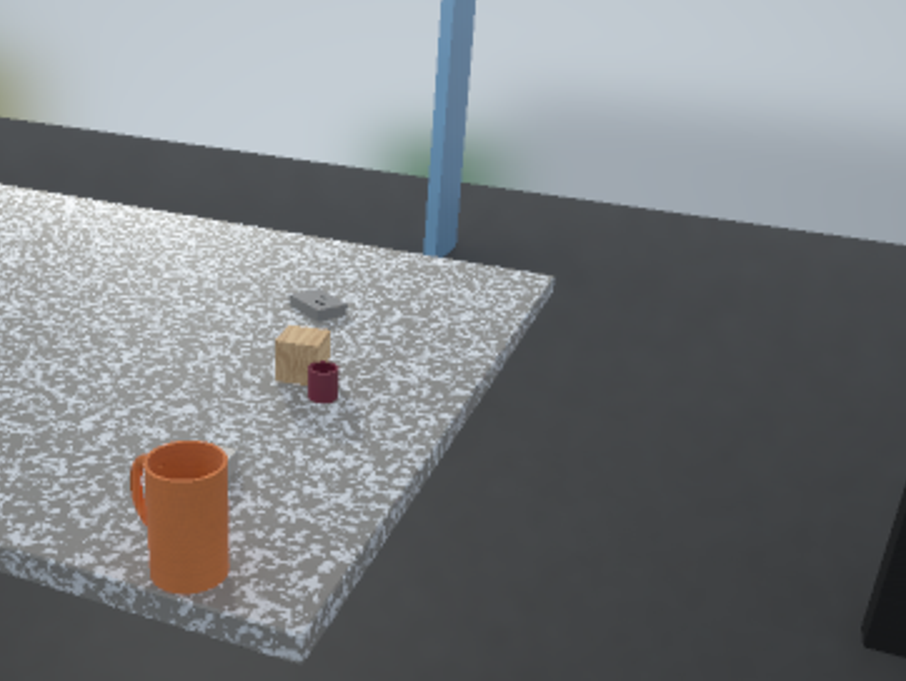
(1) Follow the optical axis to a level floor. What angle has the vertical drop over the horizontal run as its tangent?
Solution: Around 23°
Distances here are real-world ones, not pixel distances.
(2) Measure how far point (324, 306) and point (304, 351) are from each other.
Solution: Around 21.5cm
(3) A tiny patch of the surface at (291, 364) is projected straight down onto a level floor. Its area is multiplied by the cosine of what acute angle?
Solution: Around 90°
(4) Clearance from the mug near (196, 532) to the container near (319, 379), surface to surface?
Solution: Around 29.3cm
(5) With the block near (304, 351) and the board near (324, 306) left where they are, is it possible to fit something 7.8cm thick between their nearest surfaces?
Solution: Yes
